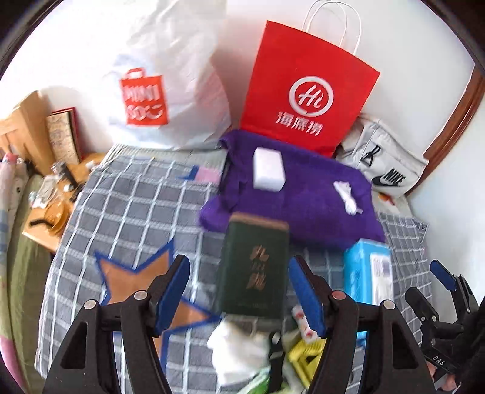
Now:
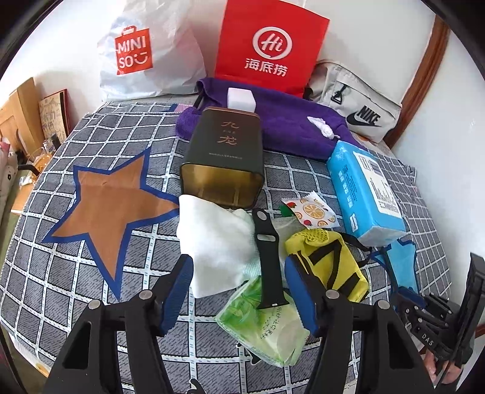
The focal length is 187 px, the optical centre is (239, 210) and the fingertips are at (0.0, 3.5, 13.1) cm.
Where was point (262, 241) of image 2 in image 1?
[273, 358]
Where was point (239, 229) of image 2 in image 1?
[257, 355]
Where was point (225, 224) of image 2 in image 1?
[247, 354]
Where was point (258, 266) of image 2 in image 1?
[267, 370]
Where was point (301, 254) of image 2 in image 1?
[300, 360]
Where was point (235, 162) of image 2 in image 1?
[261, 311]
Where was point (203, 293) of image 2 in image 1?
[227, 383]
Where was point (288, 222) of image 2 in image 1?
[294, 334]
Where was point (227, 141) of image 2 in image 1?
[256, 284]
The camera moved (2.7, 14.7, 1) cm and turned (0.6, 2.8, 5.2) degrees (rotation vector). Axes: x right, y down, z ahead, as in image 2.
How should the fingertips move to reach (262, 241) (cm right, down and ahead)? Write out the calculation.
Same point in image 1: (273, 358)
Lens distortion: too large to triangulate
Estimated depth ≈ 15.8 cm
Right of the camera = (x - centre x) * depth / focal length = (262 - 239) * 15.8 / 187 = 1.9 cm
Down from the camera = (y - centre y) * depth / focal length = (241 - 210) * 15.8 / 187 = 2.6 cm
Offset = (right, down, depth) - fingertips = (1.9, 2.6, 15.8) - (0.0, 3.5, 13.1) = (1.9, -0.9, 2.7) cm
Between the fingers? no
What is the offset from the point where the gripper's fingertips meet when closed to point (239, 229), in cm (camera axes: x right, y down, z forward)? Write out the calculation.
Same point in image 1: (257, 355)
Lens distortion: too large to triangulate
Estimated depth ≈ 15.1 cm
Right of the camera = (x - centre x) * depth / focal length = (239 - 239) * 15.1 / 187 = 0.0 cm
Down from the camera = (y - centre y) * depth / focal length = (229 - 210) * 15.1 / 187 = 1.5 cm
Offset = (right, down, depth) - fingertips = (0.0, 1.5, 15.1) - (0.0, 3.5, 13.1) = (0.0, -2.0, 2.0) cm
Between the fingers? no
